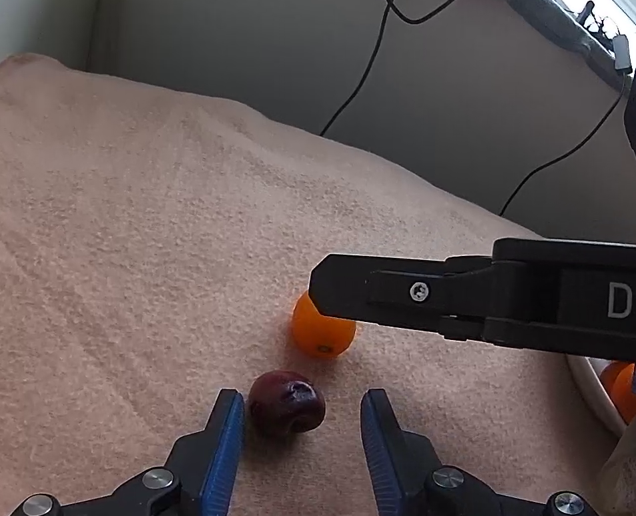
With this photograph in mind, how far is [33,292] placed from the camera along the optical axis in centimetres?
11.8

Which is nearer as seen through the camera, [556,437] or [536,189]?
[556,437]

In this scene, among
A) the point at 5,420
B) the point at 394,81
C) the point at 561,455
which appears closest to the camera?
the point at 5,420

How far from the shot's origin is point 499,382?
7.10 inches

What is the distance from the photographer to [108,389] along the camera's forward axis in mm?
110

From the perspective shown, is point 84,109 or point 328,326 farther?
point 84,109

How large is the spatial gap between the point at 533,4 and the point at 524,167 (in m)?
0.195

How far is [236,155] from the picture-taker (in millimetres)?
216

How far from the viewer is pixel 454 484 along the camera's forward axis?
0.070 m

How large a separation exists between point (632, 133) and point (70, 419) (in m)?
0.234

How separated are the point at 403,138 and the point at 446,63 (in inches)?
3.72

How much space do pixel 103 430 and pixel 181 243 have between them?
0.082 meters

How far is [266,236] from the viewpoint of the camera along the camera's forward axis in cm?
18.3

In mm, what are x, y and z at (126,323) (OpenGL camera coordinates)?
(-65, -22, -128)

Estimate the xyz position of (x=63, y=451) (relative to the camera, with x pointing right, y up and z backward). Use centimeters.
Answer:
(-7.3, -5.4, -9.0)

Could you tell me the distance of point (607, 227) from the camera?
1.606ft

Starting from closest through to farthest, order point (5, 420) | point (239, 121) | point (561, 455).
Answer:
point (5, 420) < point (561, 455) < point (239, 121)

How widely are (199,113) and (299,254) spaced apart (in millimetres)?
118

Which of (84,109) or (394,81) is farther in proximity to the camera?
(394,81)

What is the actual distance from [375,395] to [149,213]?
0.387 feet

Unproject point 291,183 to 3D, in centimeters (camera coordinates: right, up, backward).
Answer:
(-1.4, 4.0, -21.8)

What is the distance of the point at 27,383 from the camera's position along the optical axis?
98 millimetres

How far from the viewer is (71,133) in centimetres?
17.9
